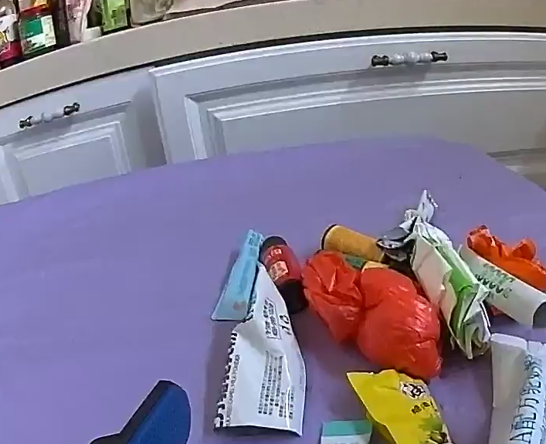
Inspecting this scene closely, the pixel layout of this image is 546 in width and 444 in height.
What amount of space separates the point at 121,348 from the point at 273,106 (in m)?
0.501

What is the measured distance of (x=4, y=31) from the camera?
2.318 feet

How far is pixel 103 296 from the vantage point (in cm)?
33.7

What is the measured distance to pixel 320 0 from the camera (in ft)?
2.173

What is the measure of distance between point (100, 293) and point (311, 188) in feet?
0.693

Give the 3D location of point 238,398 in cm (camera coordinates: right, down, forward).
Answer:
(-1.9, 8.1, 21.0)

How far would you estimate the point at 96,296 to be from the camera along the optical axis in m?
0.337

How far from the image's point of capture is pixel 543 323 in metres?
0.183

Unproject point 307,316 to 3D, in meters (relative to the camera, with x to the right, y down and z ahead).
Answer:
(0.020, 0.056, 0.277)

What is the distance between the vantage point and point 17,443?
0.719 feet

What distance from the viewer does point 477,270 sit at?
238 mm

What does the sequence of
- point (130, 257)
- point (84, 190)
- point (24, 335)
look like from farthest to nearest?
1. point (84, 190)
2. point (130, 257)
3. point (24, 335)

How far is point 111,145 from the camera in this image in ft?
2.492

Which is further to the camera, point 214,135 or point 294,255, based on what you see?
point 214,135

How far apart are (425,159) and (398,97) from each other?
0.271 meters

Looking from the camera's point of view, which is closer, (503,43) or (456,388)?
(456,388)

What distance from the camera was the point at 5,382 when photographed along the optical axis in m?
0.266

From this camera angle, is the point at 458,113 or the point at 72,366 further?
the point at 458,113

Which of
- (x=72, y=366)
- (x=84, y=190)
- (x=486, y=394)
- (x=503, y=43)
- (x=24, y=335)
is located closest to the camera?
(x=486, y=394)

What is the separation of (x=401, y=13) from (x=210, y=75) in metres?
0.307

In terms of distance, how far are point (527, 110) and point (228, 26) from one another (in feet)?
1.688

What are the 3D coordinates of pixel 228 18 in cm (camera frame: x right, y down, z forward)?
(-7.9, -30.6, 67.1)

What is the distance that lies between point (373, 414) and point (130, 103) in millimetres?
665
